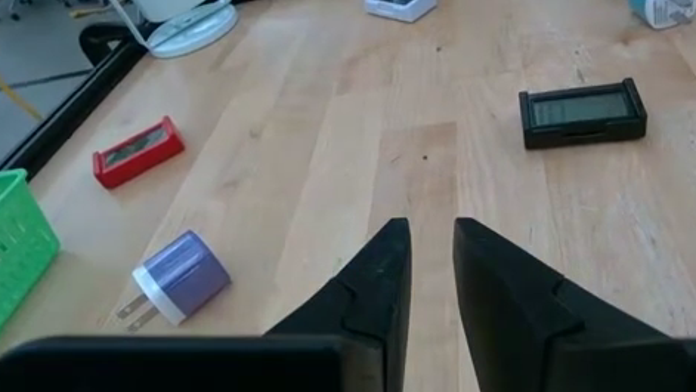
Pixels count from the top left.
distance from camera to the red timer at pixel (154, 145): 0.348 metres
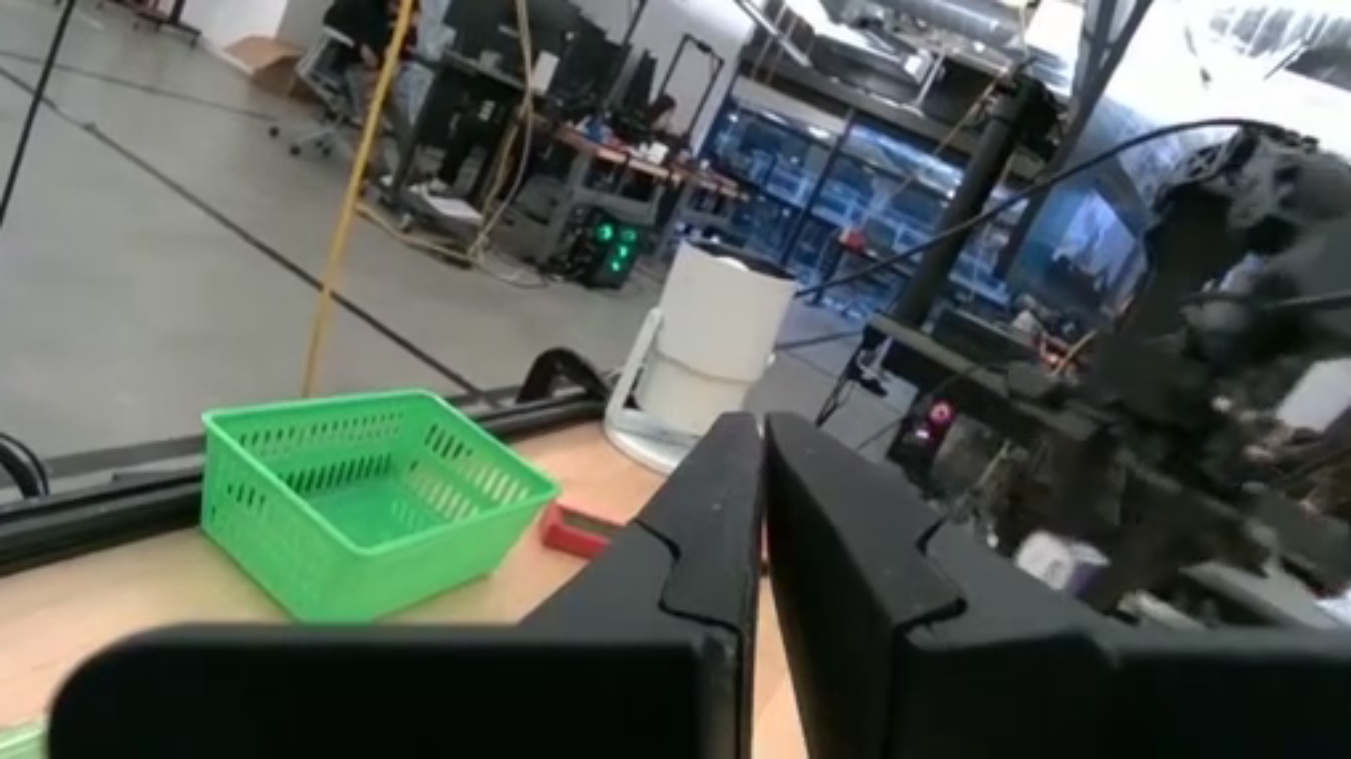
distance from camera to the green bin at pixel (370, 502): 0.470 metres
